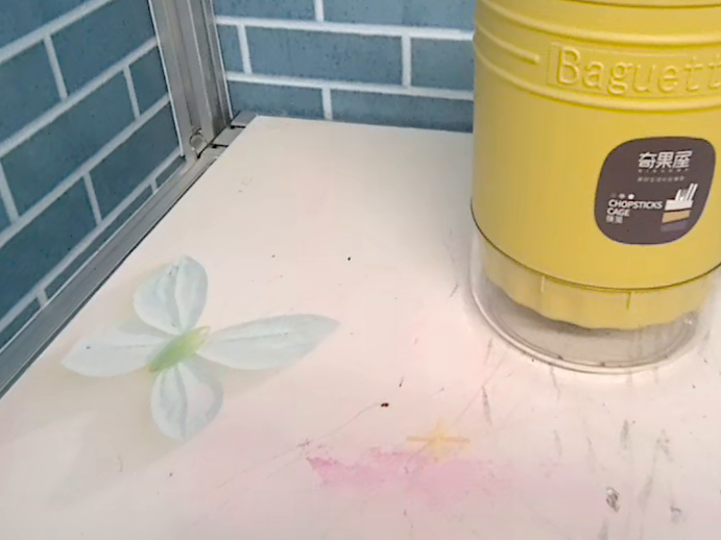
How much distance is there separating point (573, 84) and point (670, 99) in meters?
0.031

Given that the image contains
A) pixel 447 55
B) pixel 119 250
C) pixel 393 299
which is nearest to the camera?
pixel 393 299

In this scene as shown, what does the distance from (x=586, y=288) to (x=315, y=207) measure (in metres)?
0.188

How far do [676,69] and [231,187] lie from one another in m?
0.288

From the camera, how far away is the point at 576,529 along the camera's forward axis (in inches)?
9.43

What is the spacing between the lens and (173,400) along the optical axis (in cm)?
30.2

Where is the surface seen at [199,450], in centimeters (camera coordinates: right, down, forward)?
(-6.1, 6.5, 28.2)

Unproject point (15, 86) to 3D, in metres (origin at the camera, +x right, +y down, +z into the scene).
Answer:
(-0.183, -0.093, 0.384)

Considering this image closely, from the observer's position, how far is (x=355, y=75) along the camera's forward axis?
51.0 centimetres

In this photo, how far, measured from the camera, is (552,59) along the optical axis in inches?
8.76

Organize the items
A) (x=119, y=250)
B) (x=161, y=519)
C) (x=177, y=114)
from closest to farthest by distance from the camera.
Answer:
(x=161, y=519) < (x=119, y=250) < (x=177, y=114)

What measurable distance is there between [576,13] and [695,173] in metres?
0.067

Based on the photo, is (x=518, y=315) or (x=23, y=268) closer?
(x=518, y=315)

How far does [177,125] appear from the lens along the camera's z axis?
1.739 ft

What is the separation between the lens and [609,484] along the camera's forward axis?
0.251 meters

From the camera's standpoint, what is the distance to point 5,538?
0.852 ft

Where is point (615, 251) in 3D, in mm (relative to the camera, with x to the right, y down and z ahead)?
(93, -6, 249)

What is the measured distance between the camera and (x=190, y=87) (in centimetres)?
51.6

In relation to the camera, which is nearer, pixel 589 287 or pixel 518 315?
pixel 589 287

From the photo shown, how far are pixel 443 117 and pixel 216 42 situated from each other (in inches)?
6.99

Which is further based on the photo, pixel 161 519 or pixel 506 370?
pixel 506 370

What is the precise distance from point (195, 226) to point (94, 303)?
7.2 centimetres

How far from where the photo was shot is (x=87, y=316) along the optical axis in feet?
1.150
